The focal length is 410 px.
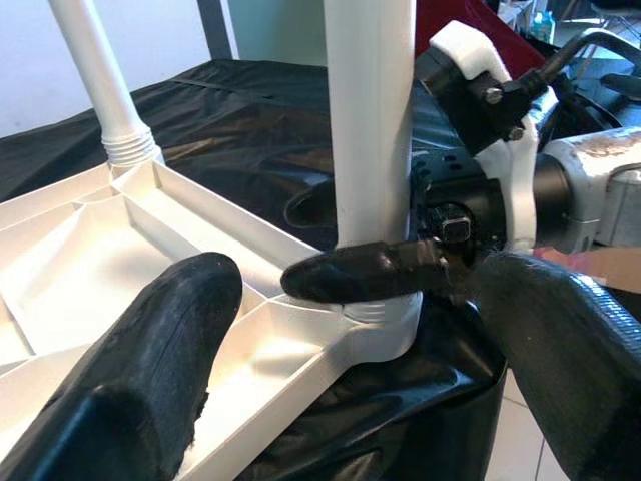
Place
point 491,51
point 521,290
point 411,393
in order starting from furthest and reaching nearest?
1. point 411,393
2. point 491,51
3. point 521,290

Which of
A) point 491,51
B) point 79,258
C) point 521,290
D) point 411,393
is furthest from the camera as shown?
point 79,258

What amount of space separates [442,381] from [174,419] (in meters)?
0.186

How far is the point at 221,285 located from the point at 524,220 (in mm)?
150

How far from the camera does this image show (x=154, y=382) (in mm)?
61

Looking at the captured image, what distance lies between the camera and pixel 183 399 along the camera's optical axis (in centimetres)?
7.0

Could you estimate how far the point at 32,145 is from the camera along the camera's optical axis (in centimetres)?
51.2

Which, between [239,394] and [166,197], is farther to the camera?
[166,197]

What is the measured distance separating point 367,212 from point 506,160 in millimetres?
65

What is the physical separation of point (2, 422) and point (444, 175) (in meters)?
0.248

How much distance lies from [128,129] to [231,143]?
0.114 m

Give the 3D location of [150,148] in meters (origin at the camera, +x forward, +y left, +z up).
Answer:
(0.417, 0.179, 0.095)

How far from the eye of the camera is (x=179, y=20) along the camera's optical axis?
0.838 m

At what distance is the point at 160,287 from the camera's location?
75 millimetres

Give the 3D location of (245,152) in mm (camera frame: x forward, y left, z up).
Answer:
(452, 88, 98)

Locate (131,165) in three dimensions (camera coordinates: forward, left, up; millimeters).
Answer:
(396, 189, 73)

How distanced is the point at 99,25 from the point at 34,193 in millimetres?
162

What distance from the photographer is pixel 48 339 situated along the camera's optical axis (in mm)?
253

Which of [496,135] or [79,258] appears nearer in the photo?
[496,135]

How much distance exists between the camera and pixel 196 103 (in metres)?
0.630

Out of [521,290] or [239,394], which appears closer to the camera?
[521,290]

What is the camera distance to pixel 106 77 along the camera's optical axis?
37.5 centimetres

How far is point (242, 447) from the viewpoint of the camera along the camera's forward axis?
0.180 metres
